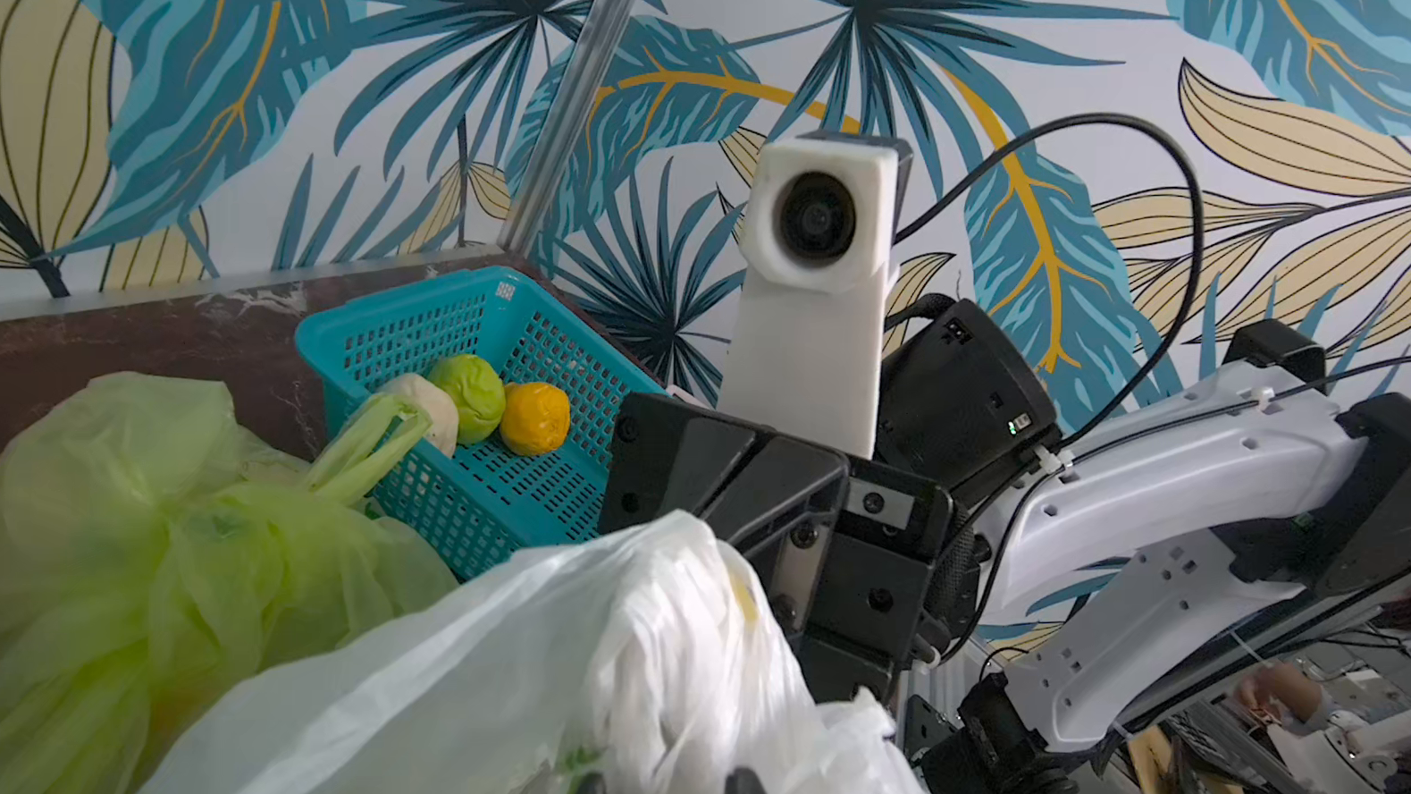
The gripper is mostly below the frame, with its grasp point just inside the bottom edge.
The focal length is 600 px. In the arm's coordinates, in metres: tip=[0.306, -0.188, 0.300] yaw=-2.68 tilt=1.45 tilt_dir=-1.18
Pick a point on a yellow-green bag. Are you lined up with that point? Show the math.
Yellow-green bag: pixel (158, 560)
Going straight down, the gripper lands at: (666, 791)
Error right in the image ≈ -0.131 m
Error up in the image ≈ 0.112 m
Image right, in the arm's axes = (cos(yaw), sin(yaw)) = (cos(-2.68), sin(-2.68)) = (-0.895, -0.445)
Image up, in the arm's axes = (-sin(yaw), cos(yaw)) = (0.445, -0.895)
Move = error right * image right + error up * image up = -0.131 * (-0.895, -0.445) + 0.112 * (0.445, -0.895) = (0.167, -0.042) m
New position = tip + move = (0.306, -0.188) + (0.167, -0.042) = (0.473, -0.230) m
Distance to move = sqrt(0.167^2 + (-0.042)^2) = 0.172 m
Lined up (within 0.02 m)? 0.172 >= 0.02, so no
